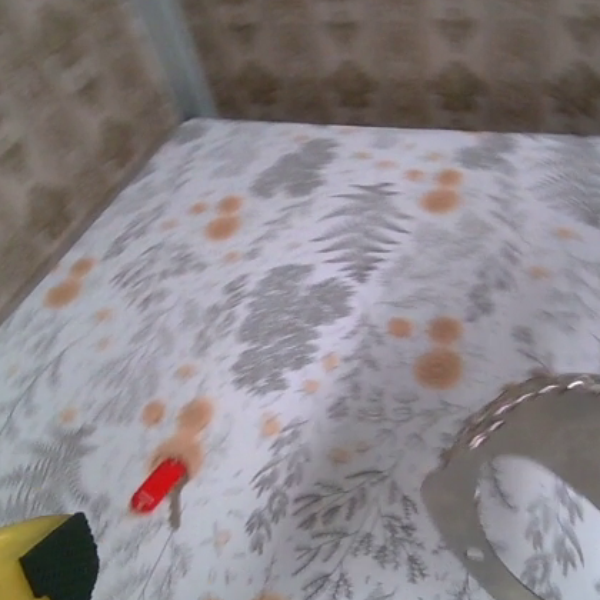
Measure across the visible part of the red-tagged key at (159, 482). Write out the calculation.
Actual span: about 4.7 cm
Opposite edges: (133, 510), (180, 462)
Apparent span = sqrt((180 - 133)^2 + (510 - 462)^2) = 67 px
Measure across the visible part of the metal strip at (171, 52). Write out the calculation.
Actual span: about 5.1 cm
Opposite edges: (158, 58), (193, 44)
Apparent span = sqrt((193 - 158)^2 + (58 - 44)^2) = 38 px
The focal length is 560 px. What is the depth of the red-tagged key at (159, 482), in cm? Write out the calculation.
Depth = focal length * actual span / apparent span = 560 * 4.7 / 67 = 39.3 cm
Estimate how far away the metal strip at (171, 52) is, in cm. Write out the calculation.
Depth = focal length * actual span / apparent span = 560 * 5.1 / 38 = 75.2 cm
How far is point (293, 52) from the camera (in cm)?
72.5
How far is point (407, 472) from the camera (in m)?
0.398
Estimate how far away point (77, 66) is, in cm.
65.4
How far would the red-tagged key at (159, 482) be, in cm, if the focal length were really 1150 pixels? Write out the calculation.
Depth = focal length * actual span / apparent span = 1150 * 4.7 / 67 = 80.7 cm
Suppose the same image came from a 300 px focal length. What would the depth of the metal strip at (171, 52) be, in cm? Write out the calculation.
Depth = focal length * actual span / apparent span = 300 * 5.1 / 38 = 40.3 cm
